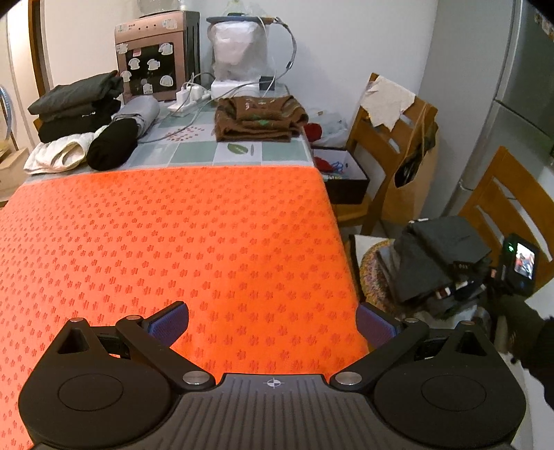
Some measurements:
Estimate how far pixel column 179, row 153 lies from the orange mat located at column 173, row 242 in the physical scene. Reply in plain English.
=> The distance of the orange mat located at column 173, row 242 from pixel column 179, row 153 is about 0.270m.
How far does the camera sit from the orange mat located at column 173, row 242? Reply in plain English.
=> From the viewpoint of this photo, the orange mat located at column 173, row 242 is 0.346m away.
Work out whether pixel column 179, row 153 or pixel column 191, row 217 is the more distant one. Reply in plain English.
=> Between pixel column 191, row 217 and pixel column 179, row 153, the one that lies farther from the camera is pixel column 179, row 153.
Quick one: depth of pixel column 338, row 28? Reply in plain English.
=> In this image, the depth of pixel column 338, row 28 is roughly 0.794m.
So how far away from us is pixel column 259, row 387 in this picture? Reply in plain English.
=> The camera is separated from pixel column 259, row 387 by 0.056m.
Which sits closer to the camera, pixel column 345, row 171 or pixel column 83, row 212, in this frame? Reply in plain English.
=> In the comparison between pixel column 345, row 171 and pixel column 83, row 212, the closer to the camera is pixel column 83, row 212.
